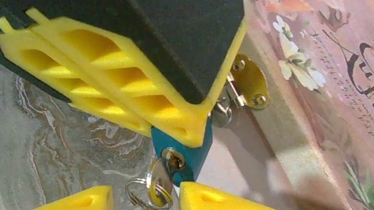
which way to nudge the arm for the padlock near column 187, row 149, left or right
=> right
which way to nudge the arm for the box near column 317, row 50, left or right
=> right
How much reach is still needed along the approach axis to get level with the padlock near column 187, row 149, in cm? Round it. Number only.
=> 1
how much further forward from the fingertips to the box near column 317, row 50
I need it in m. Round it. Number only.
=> 0.07
